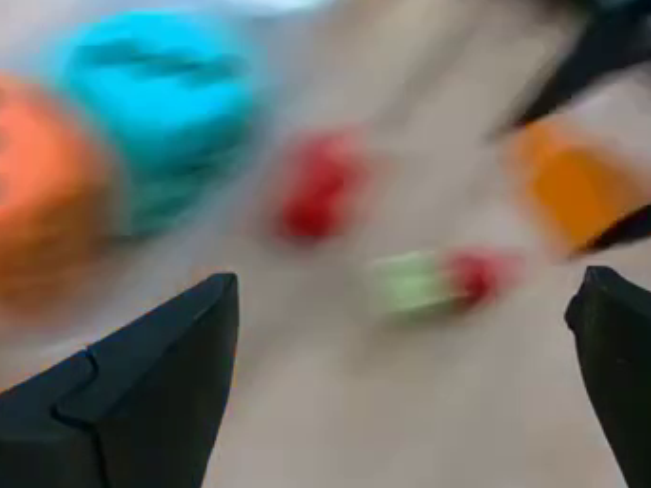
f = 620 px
<question>Which way is the orange block at <581, 188> from the fingertips, left or right, and how far?
(a) right 0.083 metres
(b) left 0.083 metres</question>
<answer>(a) right 0.083 metres</answer>
<question>Is the orange block at <581, 188> still farther away than 0.071 metres along the line the tool tip is pointing?
(a) No
(b) Yes</question>
<answer>(b) Yes</answer>
